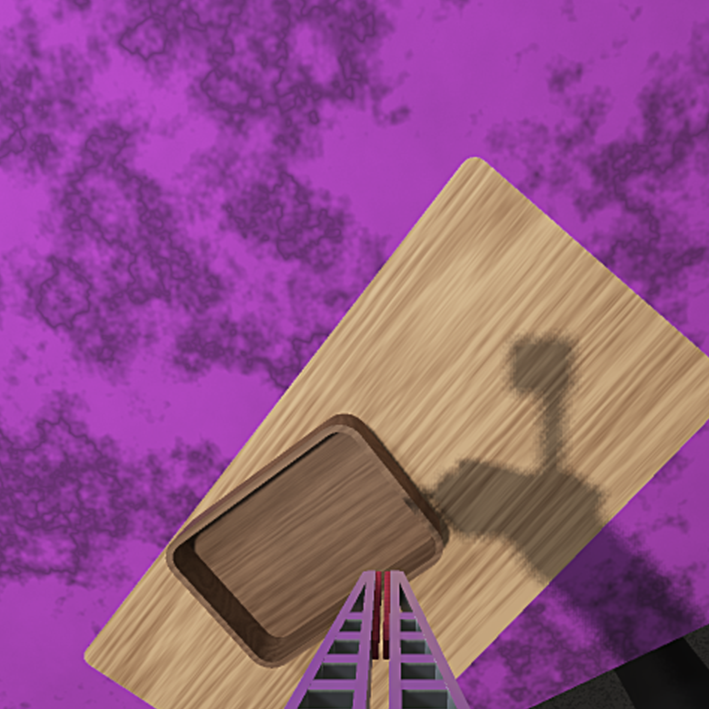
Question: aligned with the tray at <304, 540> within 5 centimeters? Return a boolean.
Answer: False

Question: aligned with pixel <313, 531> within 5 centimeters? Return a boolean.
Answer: False

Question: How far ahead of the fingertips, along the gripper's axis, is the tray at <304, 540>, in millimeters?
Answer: 193 millimeters

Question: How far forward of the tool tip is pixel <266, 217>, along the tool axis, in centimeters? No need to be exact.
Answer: 20 centimeters

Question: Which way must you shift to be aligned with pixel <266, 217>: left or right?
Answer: Left

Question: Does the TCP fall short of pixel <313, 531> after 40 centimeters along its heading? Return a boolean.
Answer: False

